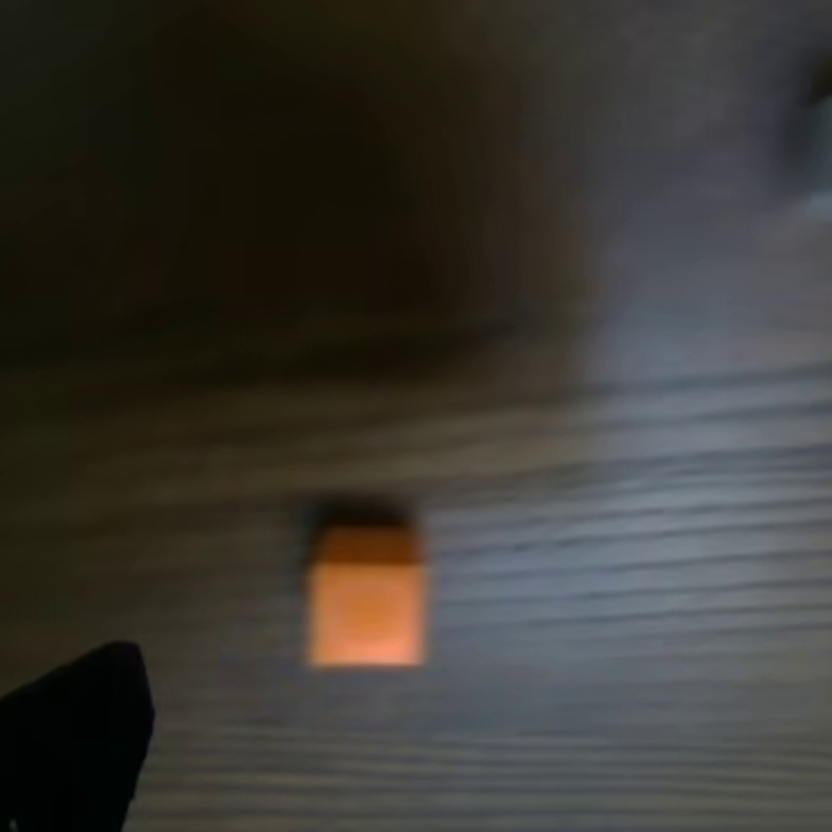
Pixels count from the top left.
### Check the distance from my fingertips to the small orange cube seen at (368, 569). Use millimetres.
89 mm.

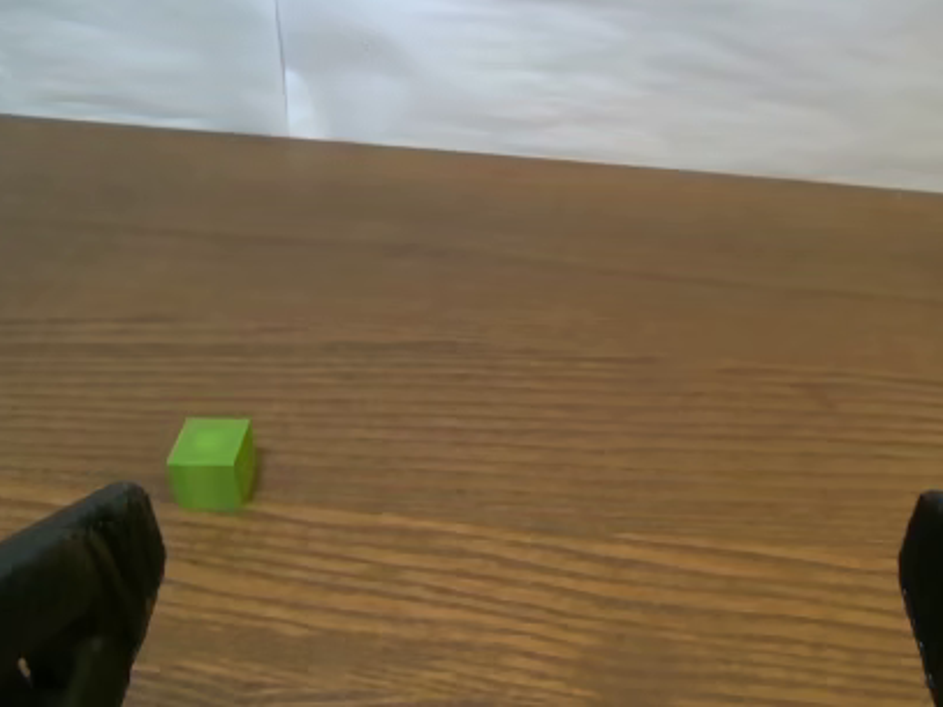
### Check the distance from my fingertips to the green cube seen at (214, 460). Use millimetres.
239 mm.

